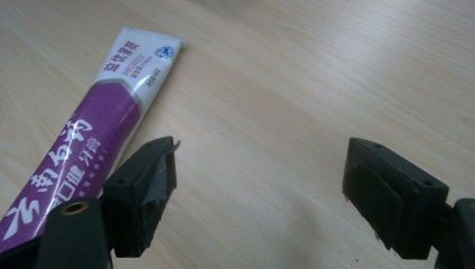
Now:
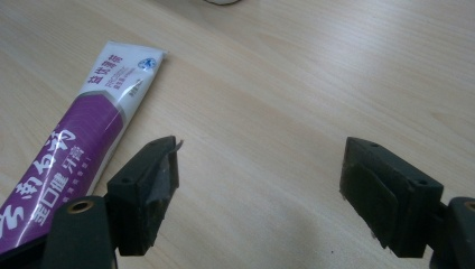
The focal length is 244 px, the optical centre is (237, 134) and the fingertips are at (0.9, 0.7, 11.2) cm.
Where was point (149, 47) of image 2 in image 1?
[166, 35]
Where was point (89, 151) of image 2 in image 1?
[105, 143]
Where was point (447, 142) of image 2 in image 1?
out of view
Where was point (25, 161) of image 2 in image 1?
[38, 150]
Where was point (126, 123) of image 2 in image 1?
[142, 115]
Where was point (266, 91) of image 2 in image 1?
[287, 86]
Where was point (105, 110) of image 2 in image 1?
[122, 100]
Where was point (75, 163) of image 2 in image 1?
[92, 155]
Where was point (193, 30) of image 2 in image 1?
[212, 19]
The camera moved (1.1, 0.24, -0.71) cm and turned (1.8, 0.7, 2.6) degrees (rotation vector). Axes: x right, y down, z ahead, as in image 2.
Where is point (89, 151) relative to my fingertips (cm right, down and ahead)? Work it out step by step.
Same point in image 1: (105, 143)
Lens distortion: small
Corrected for the turn = (105, 143) rotated by (-1.8, -0.7, -2.6) degrees = (102, 157)
Shift in x = 102 - 89 = 13 px
Pixels from centre = 102 - 237 = -135 px
Depth = (focal length * move right - pixels from centre * move ahead) / shift = (244 * 1.1 - (-135) * (-0.71)) / 13 = (268.4 - 95.85) / 13 = 172.55 / 13 = 13.3 cm
Right of the camera = (x - centre x) * depth / focal length = (89 - 237) * 13.3 / 244 = -8.1 cm
Down from the camera = (y - centre y) * depth / focal length = (151 - 134) * 13.3 / 244 = 0.9 cm
From the fingertips = (right, down, depth) - fingertips = (-8.1, 0.9, 13.3) - (0.9, 0.7, 11.2) = (-9.0, 0.2, 2.1) cm
Is that point where the fingertips would close? no
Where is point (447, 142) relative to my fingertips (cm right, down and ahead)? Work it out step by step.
Same point in image 1: out of view, so can't triangulate
Estimated depth: about 16.2 cm
Right of the camera: about 14.1 cm
Down from the camera: about 0.6 cm
From the fingertips = (right, down, depth) - fingertips = (14.1, 0.6, 16.2) - (0.9, 0.7, 11.2) = (13.2, -0.1, 5.0) cm
Is that point where the fingertips would close? no
